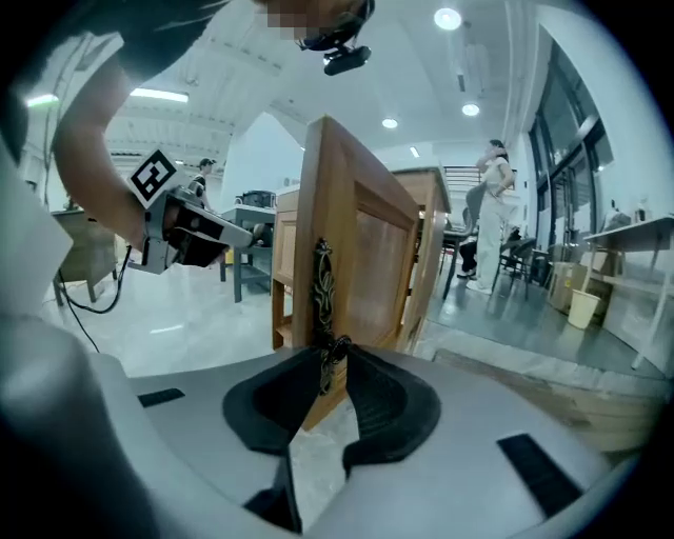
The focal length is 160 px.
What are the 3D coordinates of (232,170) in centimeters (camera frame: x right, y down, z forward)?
(-195.7, -179.3, 241.5)

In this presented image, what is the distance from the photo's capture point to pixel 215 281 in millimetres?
1513

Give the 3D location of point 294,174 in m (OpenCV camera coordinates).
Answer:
(-1.145, -2.514, 3.973)

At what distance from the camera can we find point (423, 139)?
4526mm

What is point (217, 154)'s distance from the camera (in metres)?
3.13

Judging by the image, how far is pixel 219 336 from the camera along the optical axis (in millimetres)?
732

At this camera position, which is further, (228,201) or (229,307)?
(228,201)

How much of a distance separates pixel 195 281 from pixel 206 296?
0.53m

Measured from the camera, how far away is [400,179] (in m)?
0.30

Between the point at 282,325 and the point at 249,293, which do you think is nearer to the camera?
the point at 282,325

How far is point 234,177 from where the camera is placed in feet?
8.21

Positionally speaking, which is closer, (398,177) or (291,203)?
(398,177)

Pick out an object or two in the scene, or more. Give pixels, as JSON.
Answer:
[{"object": "ornate handle", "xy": [323, 276]}]

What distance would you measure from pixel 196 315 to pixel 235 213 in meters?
0.80

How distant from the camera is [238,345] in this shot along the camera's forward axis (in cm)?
69.5

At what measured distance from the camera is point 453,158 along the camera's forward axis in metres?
4.22

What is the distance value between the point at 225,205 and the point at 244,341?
2732 mm

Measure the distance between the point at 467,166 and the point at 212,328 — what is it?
7.27 m
